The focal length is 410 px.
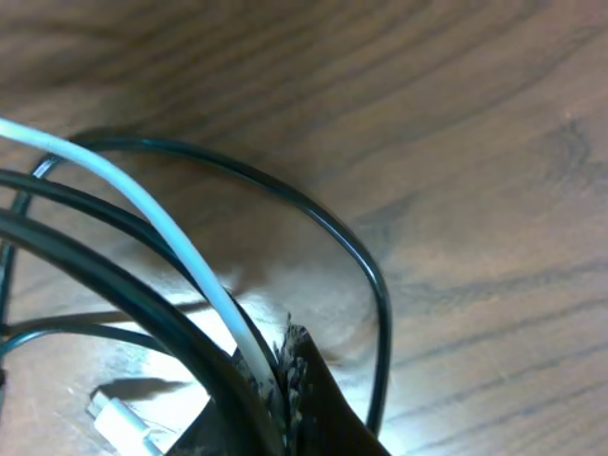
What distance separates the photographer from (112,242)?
121mm

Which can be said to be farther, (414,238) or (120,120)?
(414,238)

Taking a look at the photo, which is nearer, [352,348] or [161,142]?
[161,142]

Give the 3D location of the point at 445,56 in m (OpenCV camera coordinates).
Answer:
(0.041, -0.051, 0.124)

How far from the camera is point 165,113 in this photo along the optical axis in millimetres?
115

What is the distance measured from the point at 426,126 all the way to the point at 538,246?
0.184ft

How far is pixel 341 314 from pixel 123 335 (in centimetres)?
7.0

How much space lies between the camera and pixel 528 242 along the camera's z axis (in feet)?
0.46

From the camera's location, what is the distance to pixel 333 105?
0.400 ft

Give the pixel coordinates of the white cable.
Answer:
(122, 189)

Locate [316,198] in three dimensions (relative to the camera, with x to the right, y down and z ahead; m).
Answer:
(0.003, -0.009, 0.127)

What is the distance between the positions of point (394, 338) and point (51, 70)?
13.3 centimetres

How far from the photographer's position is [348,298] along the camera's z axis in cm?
13.5

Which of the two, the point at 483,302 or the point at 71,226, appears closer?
the point at 71,226

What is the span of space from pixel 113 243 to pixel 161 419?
2.43 inches

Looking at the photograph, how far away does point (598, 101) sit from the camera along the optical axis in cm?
13.4

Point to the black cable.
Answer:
(357, 250)

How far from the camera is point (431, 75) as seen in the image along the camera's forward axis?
0.408ft

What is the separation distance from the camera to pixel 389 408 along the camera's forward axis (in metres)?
0.14
